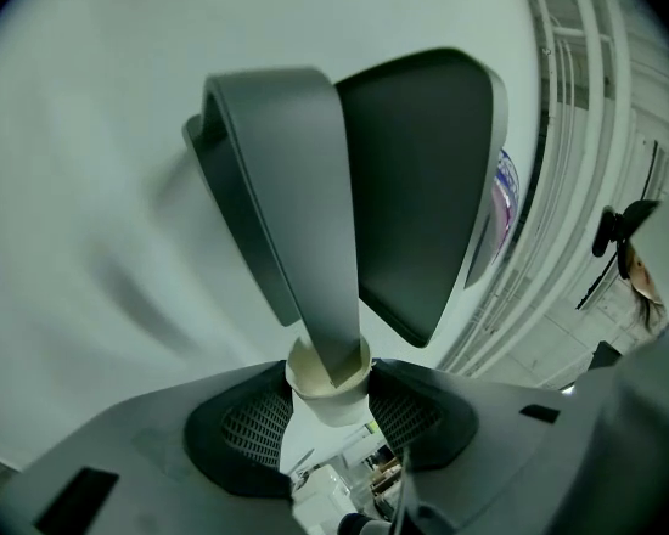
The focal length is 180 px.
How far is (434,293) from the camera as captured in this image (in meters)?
0.093

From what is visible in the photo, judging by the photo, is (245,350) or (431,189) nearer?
(431,189)

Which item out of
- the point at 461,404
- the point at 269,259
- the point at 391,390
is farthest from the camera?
the point at 269,259

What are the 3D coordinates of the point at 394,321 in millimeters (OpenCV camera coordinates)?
(49, 44, 143)

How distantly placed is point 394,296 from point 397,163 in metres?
0.089

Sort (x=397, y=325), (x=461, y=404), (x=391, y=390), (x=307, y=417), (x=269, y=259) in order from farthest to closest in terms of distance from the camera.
(x=307, y=417) > (x=397, y=325) > (x=269, y=259) > (x=391, y=390) > (x=461, y=404)

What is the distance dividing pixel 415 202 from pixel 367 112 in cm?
5.0

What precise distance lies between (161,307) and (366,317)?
223 millimetres

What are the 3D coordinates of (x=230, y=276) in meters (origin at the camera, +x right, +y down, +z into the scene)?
(-0.069, 0.006, 0.111)

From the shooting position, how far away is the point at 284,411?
0.074 meters

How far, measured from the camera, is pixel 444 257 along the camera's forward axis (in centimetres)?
7.8

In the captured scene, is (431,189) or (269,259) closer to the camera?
(431,189)

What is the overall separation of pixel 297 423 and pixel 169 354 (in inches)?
13.76

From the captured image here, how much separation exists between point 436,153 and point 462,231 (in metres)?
0.032

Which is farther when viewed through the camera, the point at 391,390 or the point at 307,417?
the point at 307,417

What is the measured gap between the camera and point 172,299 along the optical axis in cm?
9.3

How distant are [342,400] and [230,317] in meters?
0.101

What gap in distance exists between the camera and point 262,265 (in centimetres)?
11.9

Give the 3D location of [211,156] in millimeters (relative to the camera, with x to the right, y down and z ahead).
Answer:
(-61, -56, 73)

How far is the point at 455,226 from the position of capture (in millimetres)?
67

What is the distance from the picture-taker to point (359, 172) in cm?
10.3

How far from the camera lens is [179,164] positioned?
6.7 cm

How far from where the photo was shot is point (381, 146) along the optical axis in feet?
0.262
